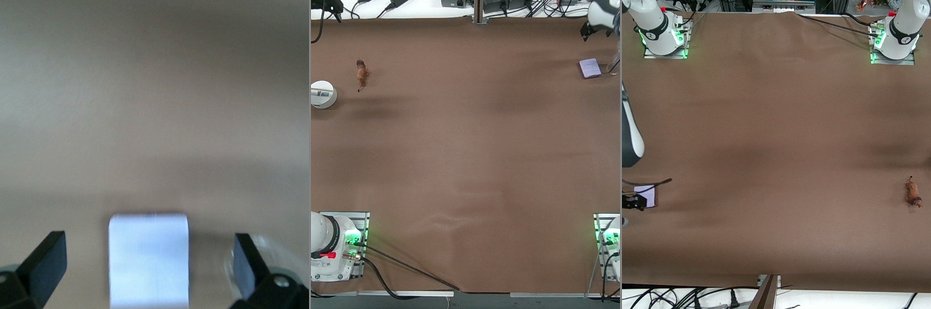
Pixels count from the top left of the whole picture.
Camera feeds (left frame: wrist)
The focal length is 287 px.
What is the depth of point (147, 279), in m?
0.267
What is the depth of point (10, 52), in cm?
26.6
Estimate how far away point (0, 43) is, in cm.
26.4
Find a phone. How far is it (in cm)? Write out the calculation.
Pixel: (149, 260)
Edges: (108, 263), (188, 262)
Span in pixels = sqrt((188 - 108)^2 + (263 - 262)^2) = 80 px
Real span: about 7.4 cm
Distance = focal length * real span / span in pixels = 287 * 7.4 / 80 = 26.5 cm
